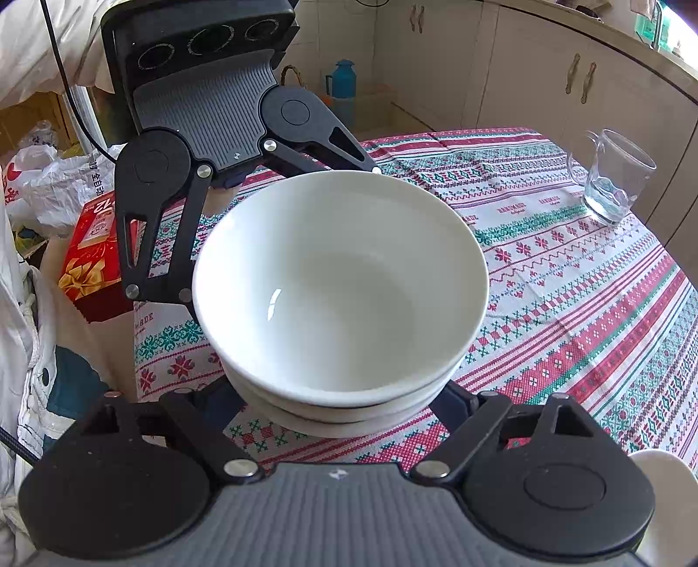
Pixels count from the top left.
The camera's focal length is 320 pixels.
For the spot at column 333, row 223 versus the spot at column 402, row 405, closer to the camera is the spot at column 402, row 405.
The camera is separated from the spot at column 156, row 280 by 14.2 centimeters.
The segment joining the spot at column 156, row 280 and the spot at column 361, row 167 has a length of 13.3 centimeters.
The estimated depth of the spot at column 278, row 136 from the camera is 16.2 centimeters.
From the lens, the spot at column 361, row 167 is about 18.6 centimeters away.
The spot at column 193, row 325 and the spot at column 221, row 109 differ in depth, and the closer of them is the spot at column 221, row 109.
